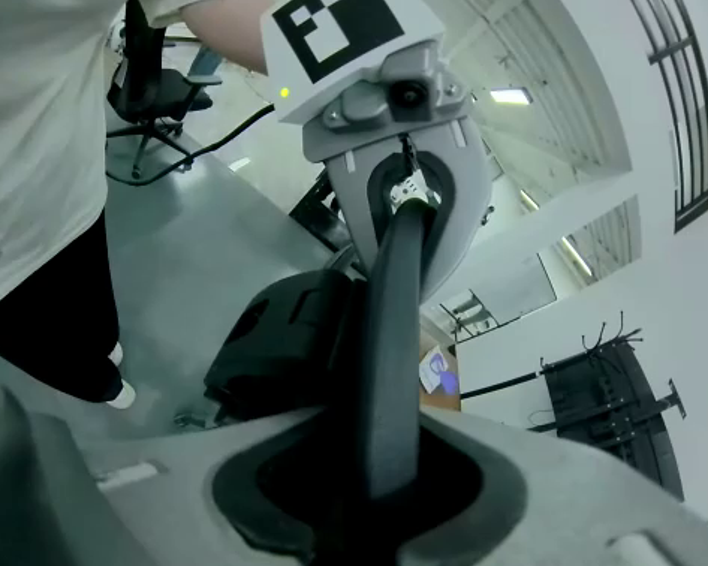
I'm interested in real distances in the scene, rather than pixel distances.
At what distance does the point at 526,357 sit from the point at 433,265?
220.1 centimetres

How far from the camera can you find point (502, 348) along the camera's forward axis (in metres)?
1.892

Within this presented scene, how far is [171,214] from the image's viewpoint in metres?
1.072

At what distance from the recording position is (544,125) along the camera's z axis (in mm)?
2042

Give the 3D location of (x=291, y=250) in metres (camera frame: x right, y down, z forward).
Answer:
(-0.448, -0.229, 1.586)

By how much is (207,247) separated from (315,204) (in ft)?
3.236

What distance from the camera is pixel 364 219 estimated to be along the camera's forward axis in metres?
0.138

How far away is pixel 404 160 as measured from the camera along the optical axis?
0.127 metres

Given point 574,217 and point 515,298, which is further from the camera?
point 515,298

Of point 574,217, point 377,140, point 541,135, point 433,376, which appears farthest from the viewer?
point 541,135

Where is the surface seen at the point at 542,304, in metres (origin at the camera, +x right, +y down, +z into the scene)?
(2.410, 0.273, 2.340)

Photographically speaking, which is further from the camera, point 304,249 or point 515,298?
point 515,298

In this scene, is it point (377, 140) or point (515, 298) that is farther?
point (515, 298)

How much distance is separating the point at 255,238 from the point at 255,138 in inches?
69.43

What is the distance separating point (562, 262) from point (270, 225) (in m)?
5.648

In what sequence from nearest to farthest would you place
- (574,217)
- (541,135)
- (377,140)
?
(377,140) < (574,217) < (541,135)

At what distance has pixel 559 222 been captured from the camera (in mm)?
1271

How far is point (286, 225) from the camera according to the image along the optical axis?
1677 mm

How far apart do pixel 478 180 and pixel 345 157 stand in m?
0.080

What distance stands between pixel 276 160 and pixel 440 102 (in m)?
2.782

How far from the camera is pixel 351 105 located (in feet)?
0.340

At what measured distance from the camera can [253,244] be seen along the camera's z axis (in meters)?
1.388

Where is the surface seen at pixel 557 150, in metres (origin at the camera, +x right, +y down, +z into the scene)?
(2.667, -1.806, 2.081)
